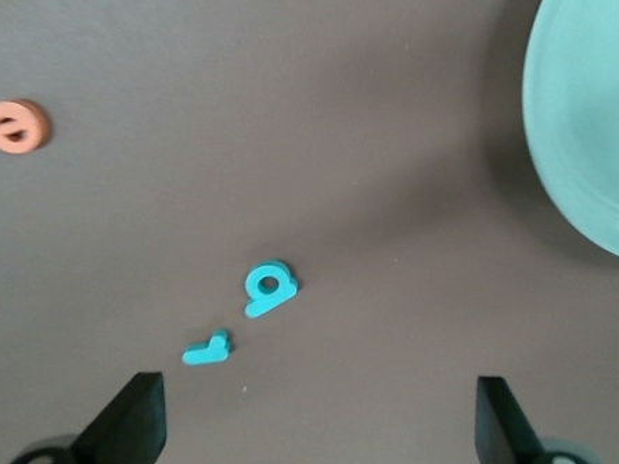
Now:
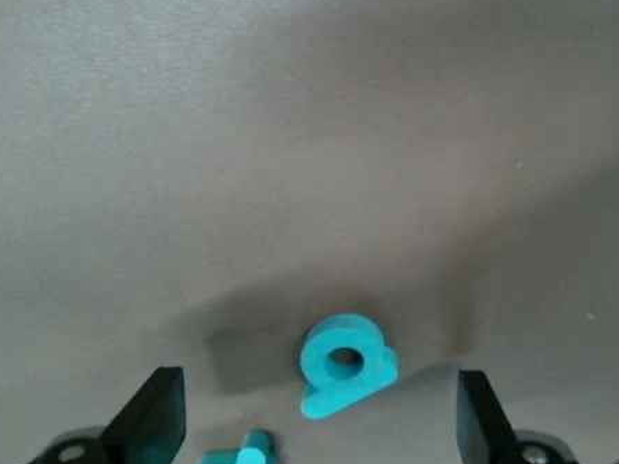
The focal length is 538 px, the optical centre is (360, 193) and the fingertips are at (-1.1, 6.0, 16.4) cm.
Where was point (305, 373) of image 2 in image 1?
[247, 291]
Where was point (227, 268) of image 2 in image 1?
[205, 235]
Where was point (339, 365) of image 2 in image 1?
[266, 286]
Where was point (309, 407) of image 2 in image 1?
[249, 311]
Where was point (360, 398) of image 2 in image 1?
[277, 304]
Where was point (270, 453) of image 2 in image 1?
[228, 340]
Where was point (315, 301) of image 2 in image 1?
[253, 252]
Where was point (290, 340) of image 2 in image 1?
[239, 274]
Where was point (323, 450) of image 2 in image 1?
[258, 335]
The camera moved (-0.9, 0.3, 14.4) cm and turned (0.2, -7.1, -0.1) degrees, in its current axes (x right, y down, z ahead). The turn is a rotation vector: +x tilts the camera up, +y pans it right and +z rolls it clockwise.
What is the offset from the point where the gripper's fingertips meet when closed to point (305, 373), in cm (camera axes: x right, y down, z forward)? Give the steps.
In image 1: (247, 291)
Lens distortion: small
Corrected for the turn = (247, 291) rotated by (-0.2, 7.1, 0.1) degrees = (315, 291)
Disparity in y = 291 - 373 = -82 px
Pixels from centre = 291 - 193 = 98 px
Depth = (focal length · move down - pixels from centre · move ahead) / disparity = (538 · 0.3 - 98 · 14.4) / (-82) = (161.4 - 1411.2) / (-82) = -1249.8 / (-82) = 15.2 cm
Right of the camera = (x - centre x) · depth / focal length = (305 - 360) · 15.2 / 538 = -1.6 cm
Down from the camera = (y - centre y) · depth / focal length = (373 - 193) · 15.2 / 538 = 5.1 cm
Offset = (right, down, depth) - fingertips = (-1.6, 5.1, 15.2) - (-1.1, 6.0, 16.4) = (-0.5, -0.9, -1.2) cm
Is that point where the fingertips would close? yes
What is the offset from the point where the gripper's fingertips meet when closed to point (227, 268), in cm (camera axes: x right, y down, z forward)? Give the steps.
In image 1: (205, 235)
Lens distortion: small
Corrected for the turn = (205, 235) rotated by (-0.2, 7.1, 0.1) degrees = (275, 236)
Disparity in x = 275 - 227 = 48 px
Pixels from centre = 275 - 360 = -85 px
Depth = (focal length · move right - pixels from centre · move ahead) / disparity = (538 · (-0.9) - (-85) · 14.4) / 48 = (-484.2 - (-1224)) / 48 = 739.8 / 48 = 15.4 cm
Right of the camera = (x - centre x) · depth / focal length = (227 - 360) · 15.4 / 538 = -3.8 cm
Down from the camera = (y - centre y) · depth / focal length = (268 - 193) · 15.4 / 538 = 2.1 cm
Offset = (right, down, depth) - fingertips = (-3.8, 2.1, 15.4) - (-1.1, 6.0, 16.4) = (-2.7, -3.9, -1.0) cm
Is that point where the fingertips would close? no
